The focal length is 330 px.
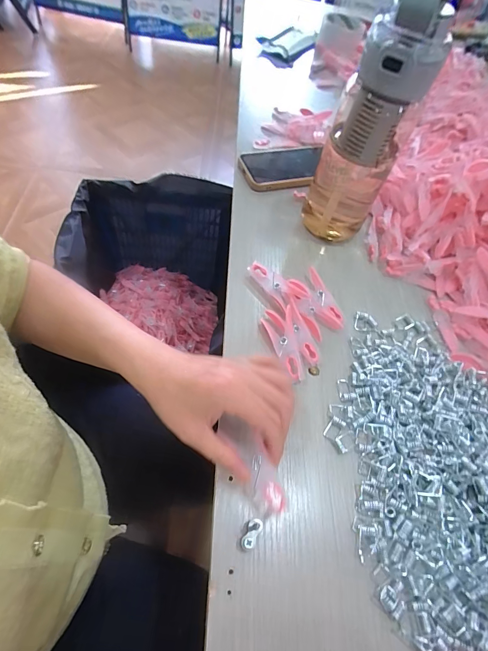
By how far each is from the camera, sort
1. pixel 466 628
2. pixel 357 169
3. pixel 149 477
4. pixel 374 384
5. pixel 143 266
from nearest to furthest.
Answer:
pixel 466 628, pixel 374 384, pixel 357 169, pixel 149 477, pixel 143 266

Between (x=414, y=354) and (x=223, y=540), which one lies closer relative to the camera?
(x=223, y=540)

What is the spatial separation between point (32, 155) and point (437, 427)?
190.9 centimetres

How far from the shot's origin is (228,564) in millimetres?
229

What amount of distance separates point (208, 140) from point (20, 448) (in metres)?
1.894

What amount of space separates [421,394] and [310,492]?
0.496 ft

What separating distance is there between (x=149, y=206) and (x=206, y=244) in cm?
21.0

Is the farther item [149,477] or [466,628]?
[149,477]

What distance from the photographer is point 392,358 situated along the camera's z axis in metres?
0.354

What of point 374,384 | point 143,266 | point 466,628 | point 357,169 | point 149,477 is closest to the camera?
point 466,628

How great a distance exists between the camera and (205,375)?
0.820 ft

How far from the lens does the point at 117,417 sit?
47.6 cm

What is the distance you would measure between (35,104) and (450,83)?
1994mm

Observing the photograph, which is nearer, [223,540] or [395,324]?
[223,540]

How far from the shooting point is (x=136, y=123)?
1.793m

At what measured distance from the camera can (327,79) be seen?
741mm

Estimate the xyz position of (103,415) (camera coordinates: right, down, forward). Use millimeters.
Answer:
(-213, 138, 471)

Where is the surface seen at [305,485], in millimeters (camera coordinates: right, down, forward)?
(54, 143, 275)

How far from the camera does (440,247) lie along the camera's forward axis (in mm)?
455

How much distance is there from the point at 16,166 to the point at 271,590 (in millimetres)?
1865

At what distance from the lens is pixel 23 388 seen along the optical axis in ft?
0.779

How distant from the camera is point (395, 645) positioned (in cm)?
21.3

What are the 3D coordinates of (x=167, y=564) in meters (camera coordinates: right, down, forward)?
(-0.108, 0.337, 0.412)
